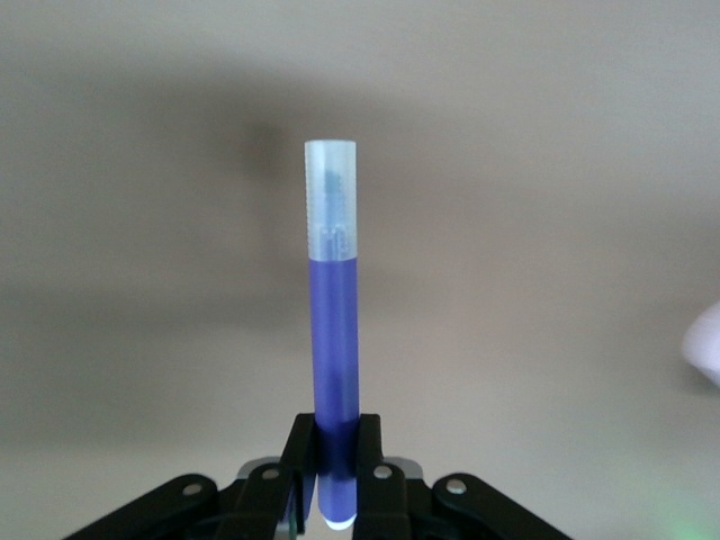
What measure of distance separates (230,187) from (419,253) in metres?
0.112

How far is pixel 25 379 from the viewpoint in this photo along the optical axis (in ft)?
0.834

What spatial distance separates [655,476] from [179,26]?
0.561 m

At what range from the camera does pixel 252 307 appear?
258 mm

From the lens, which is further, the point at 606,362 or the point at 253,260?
the point at 606,362

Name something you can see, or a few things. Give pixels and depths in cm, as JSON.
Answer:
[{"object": "pen", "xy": [334, 326], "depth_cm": 13.5}]

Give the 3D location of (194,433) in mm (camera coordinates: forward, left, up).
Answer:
(302, 118, -111)

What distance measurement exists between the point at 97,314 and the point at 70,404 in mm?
74

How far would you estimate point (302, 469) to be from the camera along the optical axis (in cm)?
12.6

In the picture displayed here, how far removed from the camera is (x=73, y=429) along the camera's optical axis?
281 millimetres

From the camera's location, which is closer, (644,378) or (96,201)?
(96,201)

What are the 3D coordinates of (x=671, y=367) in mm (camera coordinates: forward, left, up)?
(362, -257, -77)

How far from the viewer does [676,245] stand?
294mm

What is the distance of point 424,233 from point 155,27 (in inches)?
6.39

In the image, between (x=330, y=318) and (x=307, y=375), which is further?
(x=307, y=375)

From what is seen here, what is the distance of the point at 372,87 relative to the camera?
206 millimetres

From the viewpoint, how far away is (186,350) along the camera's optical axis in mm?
264

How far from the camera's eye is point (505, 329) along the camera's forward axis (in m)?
0.305
